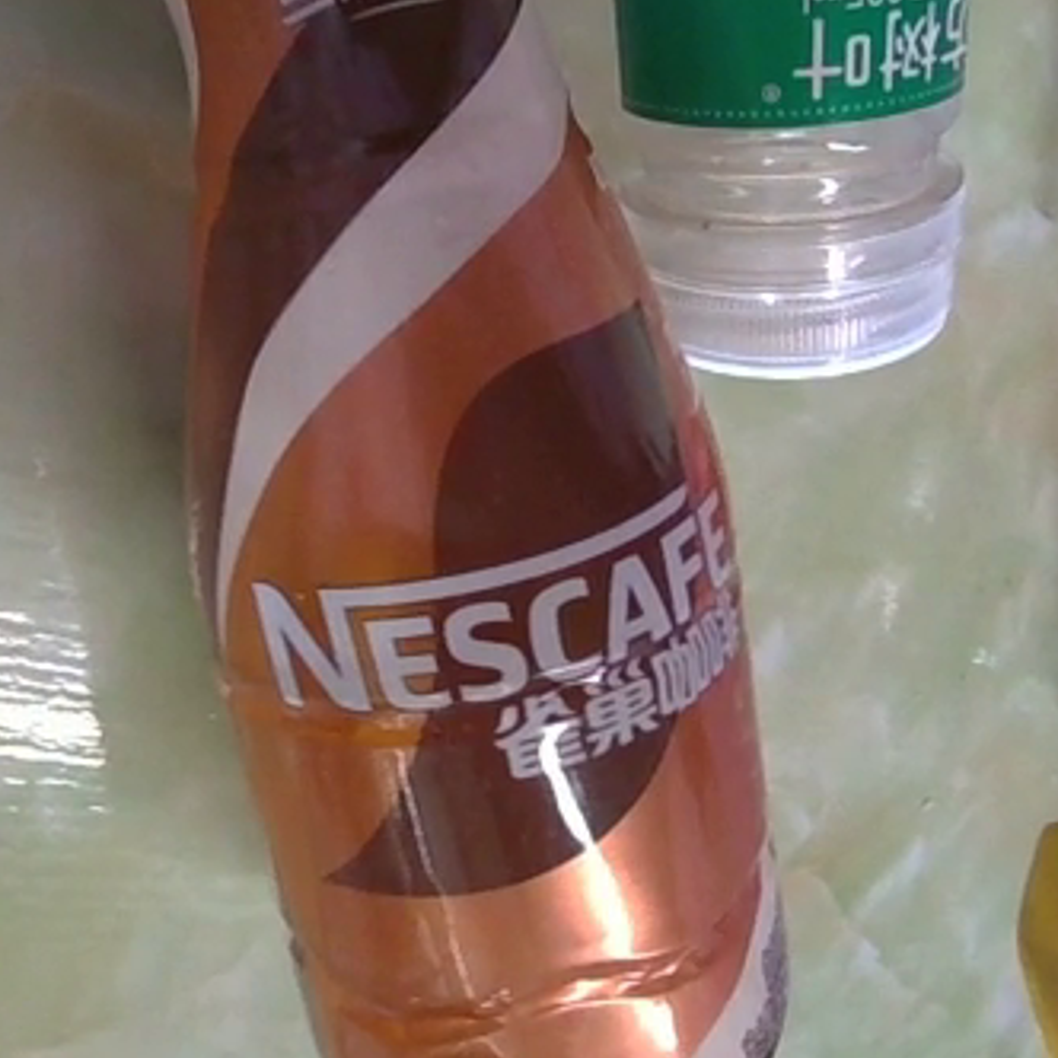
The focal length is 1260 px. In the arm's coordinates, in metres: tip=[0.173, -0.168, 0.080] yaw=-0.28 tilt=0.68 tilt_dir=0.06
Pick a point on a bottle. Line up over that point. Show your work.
Bottle: at (470, 591)
Where the gripper would land: (356, 694)
Offset right in the image: about 0.008 m
Offset up in the image: about 0.011 m
Image right, in the arm's axes = (cos(yaw), sin(yaw)) = (cos(-0.28), sin(-0.28)) = (0.961, -0.276)
Image up, in the arm's axes = (-sin(yaw), cos(yaw)) = (0.276, 0.961)
Move = offset right * image right + offset up * image up = 0.008 * (0.961, -0.276) + 0.011 * (0.276, 0.961) = (0.011, 0.008) m
New position = tip + move = (0.173, -0.168) + (0.011, 0.008) = (0.184, -0.160) m
Distance to move = sqrt(0.011^2 + 0.008^2) = 0.014 m
Lined up to begin with (within 0.02 m)? 0.014 < 0.02, so yes
